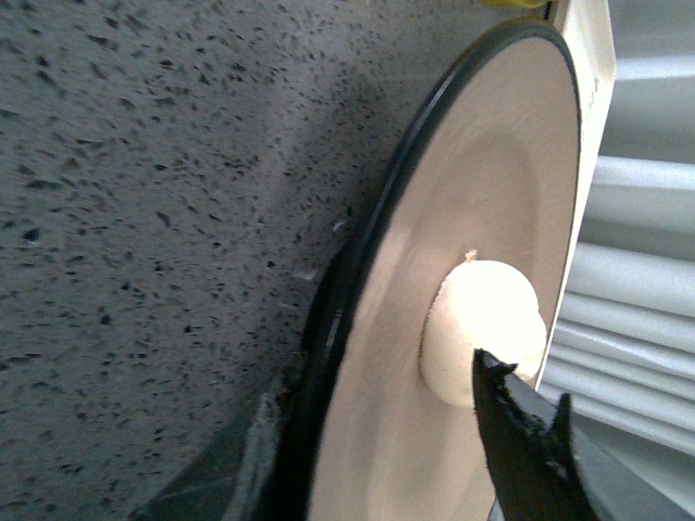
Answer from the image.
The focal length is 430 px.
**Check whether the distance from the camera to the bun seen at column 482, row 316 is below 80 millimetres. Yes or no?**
no

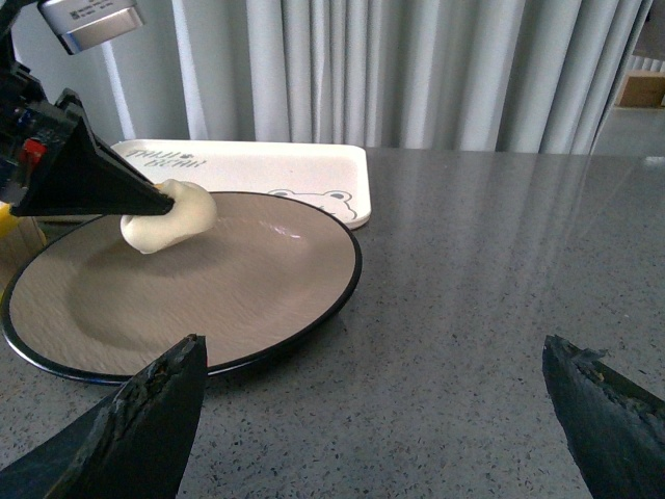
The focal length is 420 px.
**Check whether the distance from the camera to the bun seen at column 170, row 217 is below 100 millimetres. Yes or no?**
no

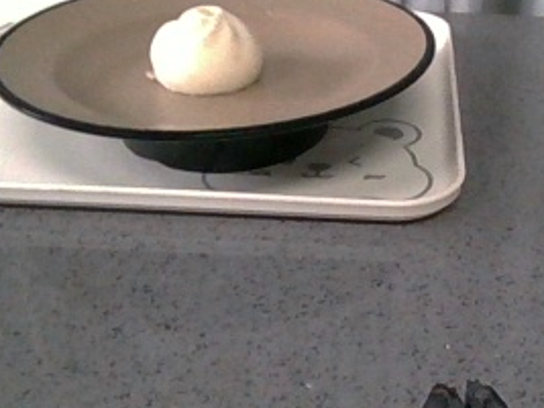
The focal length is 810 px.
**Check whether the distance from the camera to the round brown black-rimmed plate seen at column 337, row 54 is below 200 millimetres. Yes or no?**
no

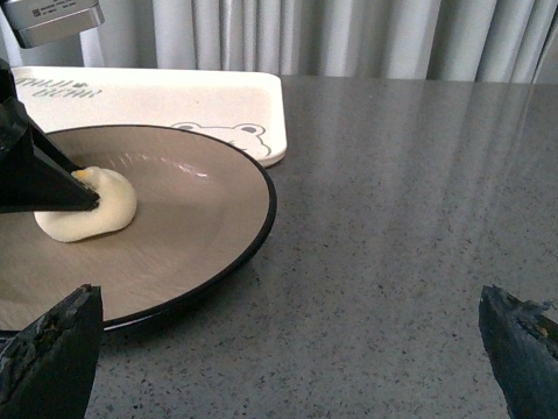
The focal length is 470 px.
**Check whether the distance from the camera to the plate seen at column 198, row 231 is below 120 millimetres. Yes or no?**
no

